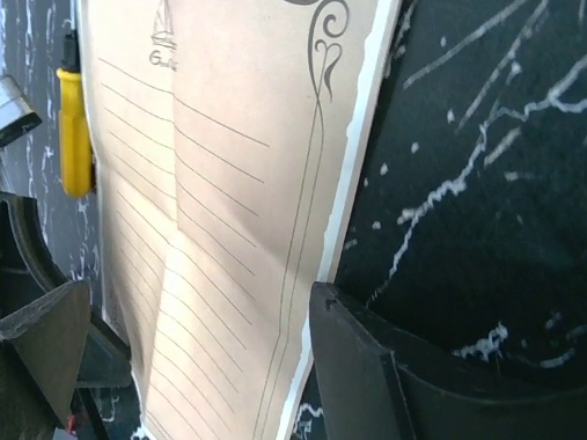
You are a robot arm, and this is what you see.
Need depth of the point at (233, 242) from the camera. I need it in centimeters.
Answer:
Looks like 18.8 cm.
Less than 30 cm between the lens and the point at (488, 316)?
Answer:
yes
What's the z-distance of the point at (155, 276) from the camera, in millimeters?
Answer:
The camera is 251 mm from the point at (155, 276).
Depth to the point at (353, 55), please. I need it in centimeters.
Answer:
About 13.2 cm.
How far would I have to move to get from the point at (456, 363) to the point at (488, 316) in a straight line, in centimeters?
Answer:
3.4 cm or so.
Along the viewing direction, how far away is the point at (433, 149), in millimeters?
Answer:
It's roughly 120 mm from the lens.
